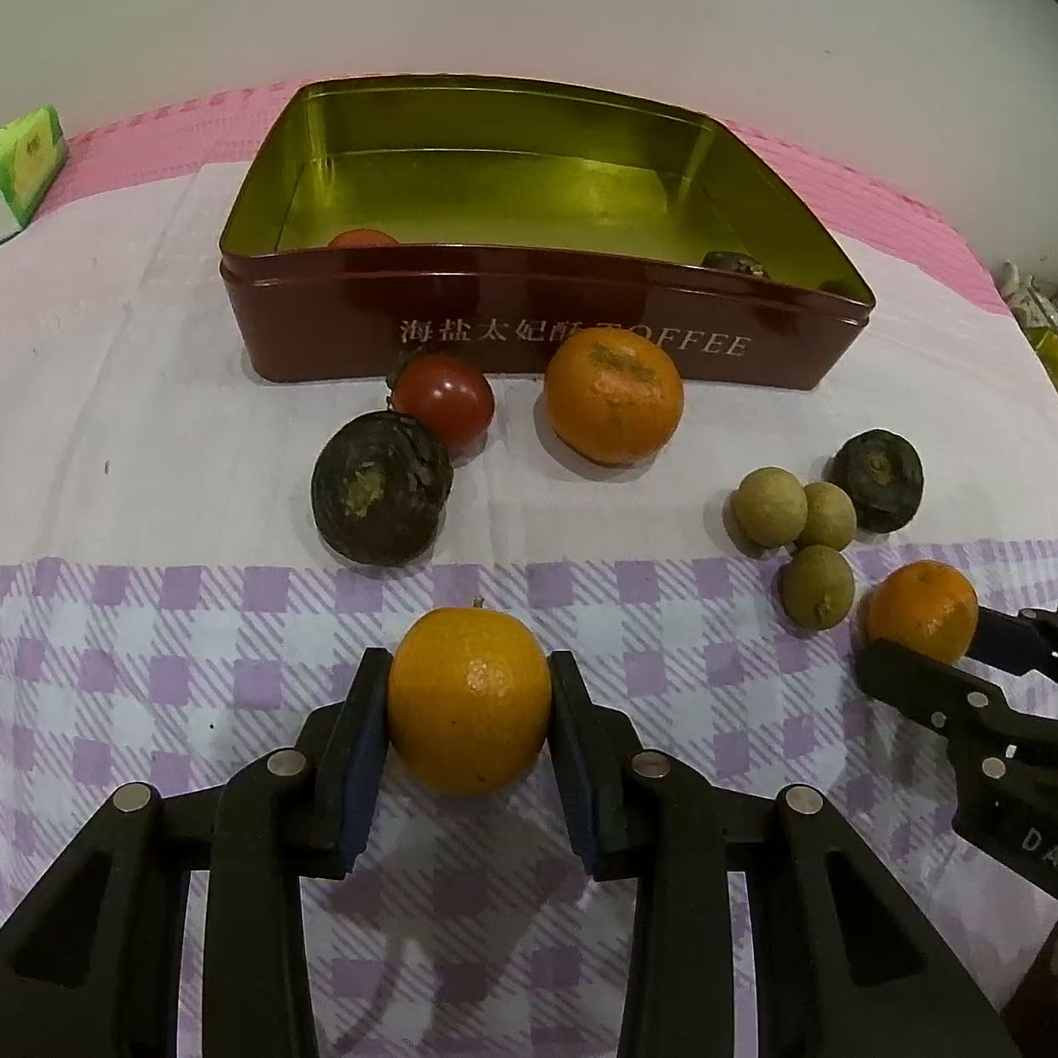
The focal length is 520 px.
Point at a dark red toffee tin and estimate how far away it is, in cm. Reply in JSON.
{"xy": [336, 335], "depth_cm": 14.6}
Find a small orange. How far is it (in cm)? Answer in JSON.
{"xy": [468, 701], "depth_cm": 9.5}
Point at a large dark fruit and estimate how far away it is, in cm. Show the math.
Location: (379, 501)
Endpoints: (361, 564), (399, 411)
Size in pixels = sqrt((399 - 361)^2 + (564 - 411)^2) = 158 px
Real size: about 3.9 cm
Depth = focal length * real size / size in pixels = 520 * 3.9 / 158 = 12.8 cm
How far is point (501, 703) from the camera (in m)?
0.10
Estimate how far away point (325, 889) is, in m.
0.10
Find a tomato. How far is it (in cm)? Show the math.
Location: (443, 399)
Endpoints: (405, 364), (487, 433)
Size in pixels = sqrt((487 - 405)^2 + (433 - 364)^2) = 107 px
Real size: about 3.0 cm
Depth = focal length * real size / size in pixels = 520 * 3.0 / 107 = 14.6 cm
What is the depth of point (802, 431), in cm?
17.2
